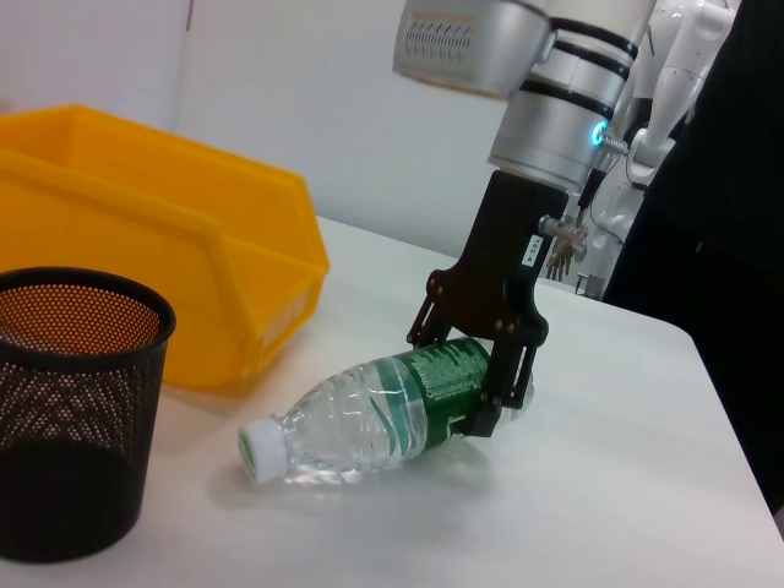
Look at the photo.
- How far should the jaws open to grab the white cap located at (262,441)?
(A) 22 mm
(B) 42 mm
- A
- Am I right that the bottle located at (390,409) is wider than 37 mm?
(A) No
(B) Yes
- B
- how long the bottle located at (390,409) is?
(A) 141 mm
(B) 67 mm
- A
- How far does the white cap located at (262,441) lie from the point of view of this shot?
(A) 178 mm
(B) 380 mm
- B
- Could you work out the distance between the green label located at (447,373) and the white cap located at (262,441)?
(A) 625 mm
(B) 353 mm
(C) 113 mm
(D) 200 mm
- C
